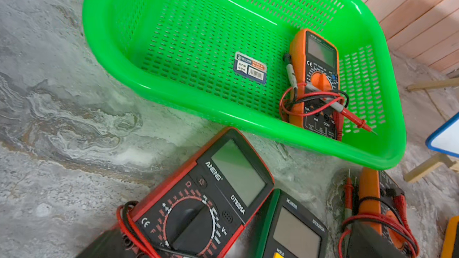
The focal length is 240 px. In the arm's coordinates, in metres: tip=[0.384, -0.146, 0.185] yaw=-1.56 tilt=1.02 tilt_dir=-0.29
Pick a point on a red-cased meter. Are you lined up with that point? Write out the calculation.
Red-cased meter: at (194, 215)
Going straight down, the gripper lands at: (166, 236)
Offset right in the picture ≈ 0.022 m
Offset up in the picture ≈ 0.016 m
Picture right, in the arm's axes = (cos(yaw), sin(yaw)) = (cos(-1.56), sin(-1.56)) = (0.011, -1.000)
Picture up, in the arm's axes = (-sin(yaw), cos(yaw)) = (1.000, 0.011)
Move = offset right · picture right + offset up · picture up = 0.022 · (0.011, -1.000) + 0.016 · (1.000, 0.011) = (0.016, -0.022) m
Goal = tip + move = (0.384, -0.146) + (0.016, -0.022) = (0.400, -0.168) m
Distance to move = √(0.016² + (-0.022)²) = 0.027 m
Lined up (within 0.02 m)? 0.027 ≥ 0.02, so no
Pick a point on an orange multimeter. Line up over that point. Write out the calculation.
Orange multimeter: at (314, 54)
Going straight down, the gripper lands at: (166, 236)
Offset right in the picture ≈ 0.186 m
Offset up in the picture ≈ 0.227 m
Picture right, in the arm's axes = (cos(yaw), sin(yaw)) = (cos(-1.56), sin(-1.56)) = (0.011, -1.000)
Picture up, in the arm's axes = (-sin(yaw), cos(yaw)) = (1.000, 0.011)
Move = offset right · picture right + offset up · picture up = 0.186 · (0.011, -1.000) + 0.227 · (1.000, 0.011) = (0.229, -0.184) m
Goal = tip + move = (0.384, -0.146) + (0.229, -0.184) = (0.613, -0.330) m
Distance to move = √(0.229² + (-0.184)²) = 0.294 m
Lined up already (within 0.02 m)? 0.294 ≥ 0.02, so no
